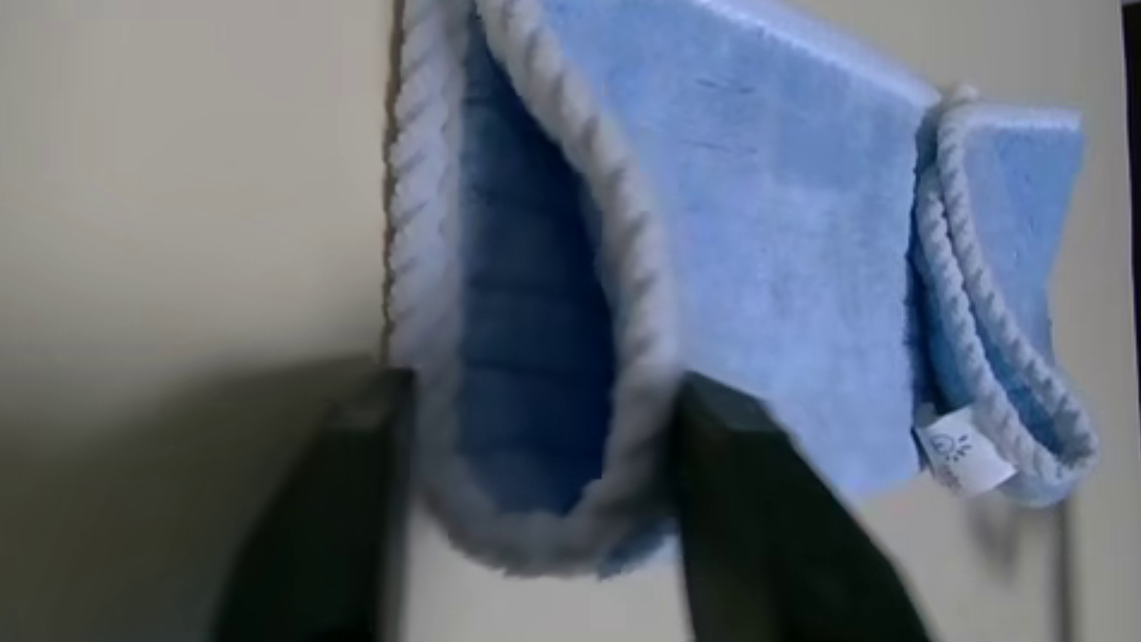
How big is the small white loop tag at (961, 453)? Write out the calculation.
Actual span ≈ 2.4 cm
Endpoints: (933, 419), (990, 490)
Apparent span = √((990 - 933)² + (490 - 419)²) = 91 px
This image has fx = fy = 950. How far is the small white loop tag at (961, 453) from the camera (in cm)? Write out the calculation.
Depth = focal length · actual span / apparent span = 950 · 2.4 / 91 = 25.1 cm
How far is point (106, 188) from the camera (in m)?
0.110
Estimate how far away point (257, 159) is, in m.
0.124
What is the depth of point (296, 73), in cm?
12.8
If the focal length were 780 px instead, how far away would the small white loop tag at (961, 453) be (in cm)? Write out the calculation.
Depth = focal length · actual span / apparent span = 780 · 2.4 / 91 = 20.6 cm
